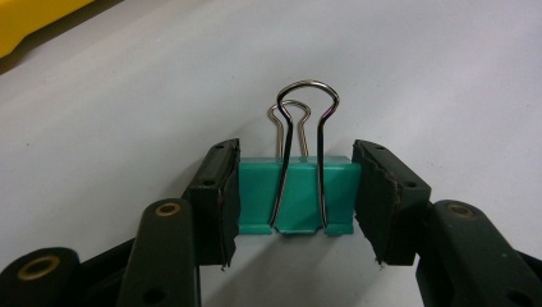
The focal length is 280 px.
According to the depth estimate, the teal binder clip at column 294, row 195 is 88 millimeters from the camera.
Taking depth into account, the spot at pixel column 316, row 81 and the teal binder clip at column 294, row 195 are 61 millimeters apart.
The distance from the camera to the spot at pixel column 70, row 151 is 111 millimeters.
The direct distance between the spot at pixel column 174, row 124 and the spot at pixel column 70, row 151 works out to 42 millimeters.
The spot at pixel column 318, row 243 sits 104 millimeters from the camera.
